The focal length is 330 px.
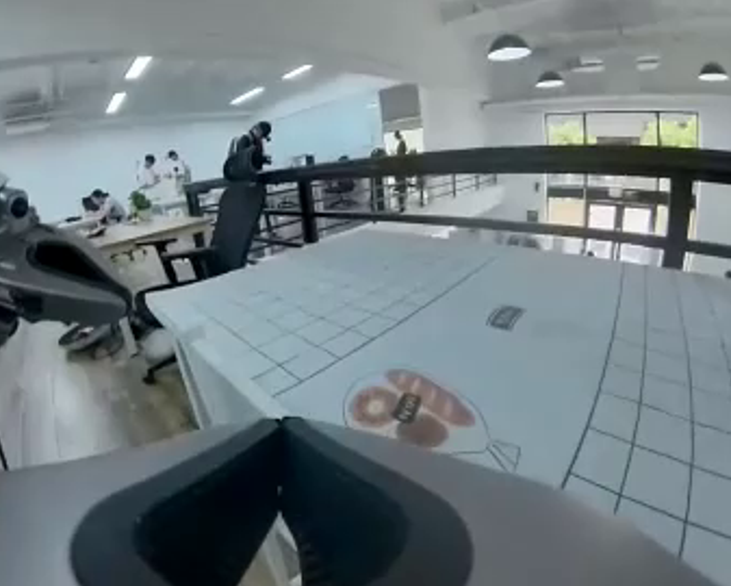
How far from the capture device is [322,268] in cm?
85.4

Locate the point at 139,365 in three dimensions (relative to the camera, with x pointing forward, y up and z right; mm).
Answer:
(1676, -478, -1341)

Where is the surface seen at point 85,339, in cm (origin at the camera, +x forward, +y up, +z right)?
(177.0, -38.0, -192.6)

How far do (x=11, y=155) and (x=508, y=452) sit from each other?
21.610ft

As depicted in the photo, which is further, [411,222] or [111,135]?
[111,135]

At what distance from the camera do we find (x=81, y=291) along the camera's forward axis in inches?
6.90

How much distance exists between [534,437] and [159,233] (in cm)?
204.5

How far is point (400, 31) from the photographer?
145.79 inches

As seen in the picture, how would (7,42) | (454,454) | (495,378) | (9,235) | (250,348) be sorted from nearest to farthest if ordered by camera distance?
(9,235) < (454,454) < (495,378) < (250,348) < (7,42)

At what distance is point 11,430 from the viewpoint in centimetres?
100.4

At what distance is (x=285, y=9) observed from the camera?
8.415ft

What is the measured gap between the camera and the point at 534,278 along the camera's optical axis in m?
0.697

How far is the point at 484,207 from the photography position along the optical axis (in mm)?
5245

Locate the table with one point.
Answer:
(634,367)

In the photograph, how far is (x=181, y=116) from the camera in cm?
418.3

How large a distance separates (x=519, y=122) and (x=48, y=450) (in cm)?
665.4

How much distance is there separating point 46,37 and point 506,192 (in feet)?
21.698

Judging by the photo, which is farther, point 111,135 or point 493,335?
point 111,135
